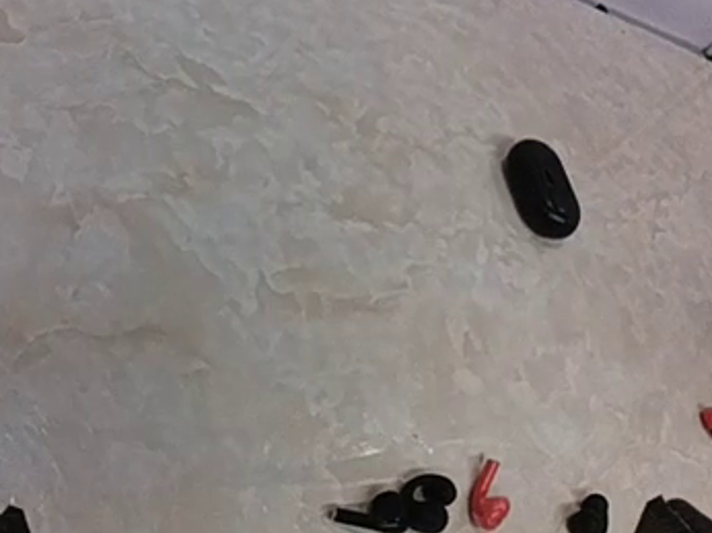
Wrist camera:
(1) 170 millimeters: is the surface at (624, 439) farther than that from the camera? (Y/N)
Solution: Y
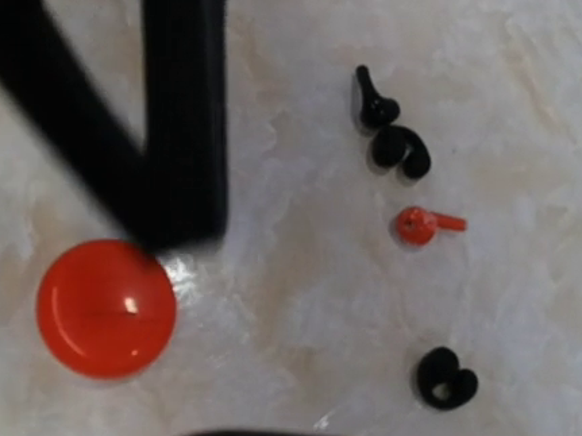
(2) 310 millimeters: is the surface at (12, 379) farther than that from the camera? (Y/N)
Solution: N
